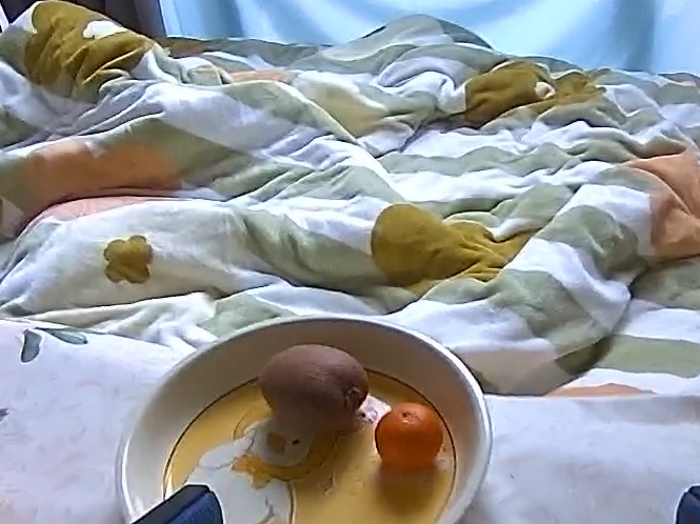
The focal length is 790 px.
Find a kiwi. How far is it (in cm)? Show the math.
Pixel: (313, 387)
Endpoints: (260, 389), (367, 389)
Apparent span = 367 - 260 = 107 px
Real span: about 5.9 cm
Depth = focal length * real span / apparent span = 790 * 5.9 / 107 = 43.6 cm
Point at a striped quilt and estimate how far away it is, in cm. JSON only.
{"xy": [581, 230], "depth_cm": 80.2}
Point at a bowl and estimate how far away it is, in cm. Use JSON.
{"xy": [388, 349], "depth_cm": 45.1}
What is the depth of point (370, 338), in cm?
45.5
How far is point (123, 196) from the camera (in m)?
0.981
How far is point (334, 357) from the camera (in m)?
0.417
